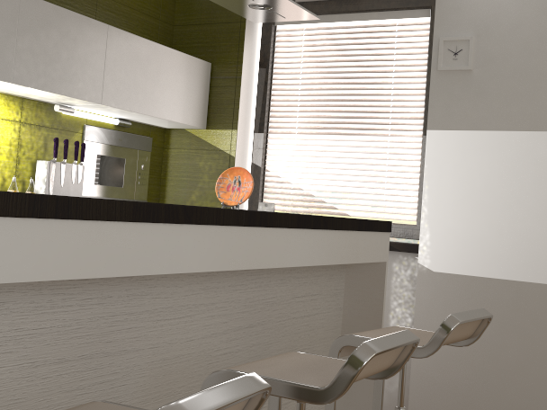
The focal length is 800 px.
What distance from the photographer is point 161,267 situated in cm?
221

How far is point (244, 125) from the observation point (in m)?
5.11

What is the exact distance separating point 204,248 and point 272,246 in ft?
1.46

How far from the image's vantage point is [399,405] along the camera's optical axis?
2.85 m

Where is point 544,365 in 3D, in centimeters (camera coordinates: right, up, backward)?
(133, -79, -406)

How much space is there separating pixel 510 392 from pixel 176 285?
2.22m

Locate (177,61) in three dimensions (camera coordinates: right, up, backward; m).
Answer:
(-0.58, 0.87, -4.78)

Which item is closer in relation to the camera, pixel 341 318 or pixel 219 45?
pixel 341 318

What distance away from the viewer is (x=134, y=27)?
492 cm

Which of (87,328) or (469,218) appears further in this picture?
(469,218)

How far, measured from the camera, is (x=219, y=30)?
5.13 metres

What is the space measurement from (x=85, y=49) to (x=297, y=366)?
8.24 feet

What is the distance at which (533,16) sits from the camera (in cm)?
414

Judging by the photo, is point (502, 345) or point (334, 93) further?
point (334, 93)

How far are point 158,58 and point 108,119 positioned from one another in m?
0.47

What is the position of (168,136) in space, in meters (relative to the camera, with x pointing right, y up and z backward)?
(-0.70, 0.46, -5.27)

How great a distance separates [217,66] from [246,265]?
8.96 feet

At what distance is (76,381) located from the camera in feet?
7.32

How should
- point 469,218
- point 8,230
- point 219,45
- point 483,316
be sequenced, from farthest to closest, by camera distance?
point 219,45, point 469,218, point 483,316, point 8,230

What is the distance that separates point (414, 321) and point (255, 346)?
1444 millimetres

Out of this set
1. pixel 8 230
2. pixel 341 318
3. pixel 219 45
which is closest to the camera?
pixel 8 230

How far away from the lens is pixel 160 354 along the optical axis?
2.59 metres

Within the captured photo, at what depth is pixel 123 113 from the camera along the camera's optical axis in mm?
4556
